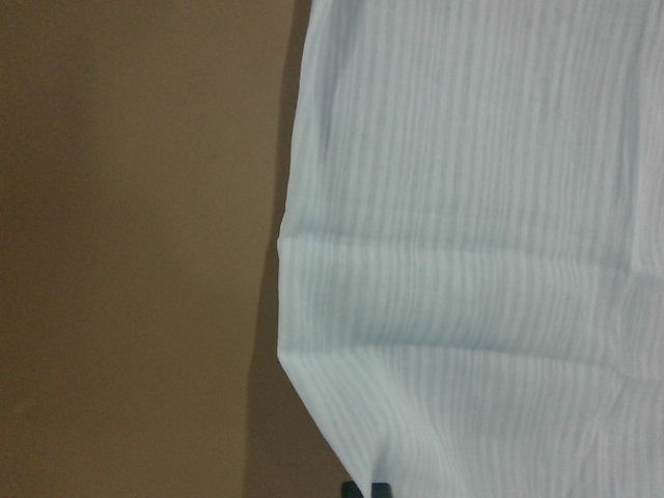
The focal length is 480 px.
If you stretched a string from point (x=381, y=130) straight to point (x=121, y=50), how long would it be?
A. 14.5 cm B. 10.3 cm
B
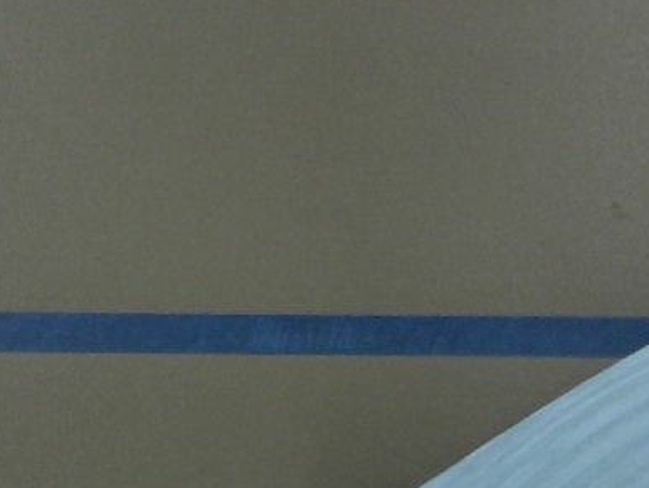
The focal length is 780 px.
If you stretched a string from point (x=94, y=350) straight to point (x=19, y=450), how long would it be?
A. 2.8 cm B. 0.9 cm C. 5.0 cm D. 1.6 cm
A
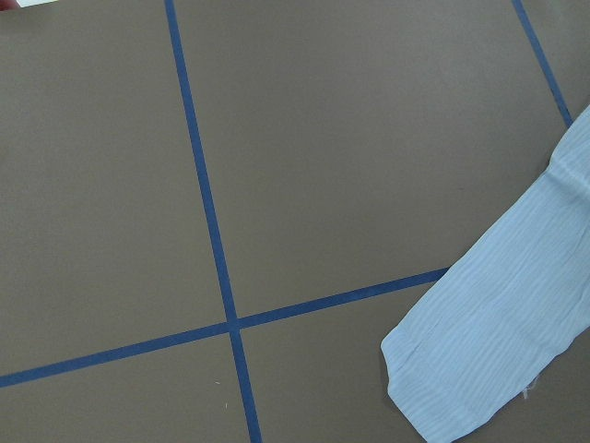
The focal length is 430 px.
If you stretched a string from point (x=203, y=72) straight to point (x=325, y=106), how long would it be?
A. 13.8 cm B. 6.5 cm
A
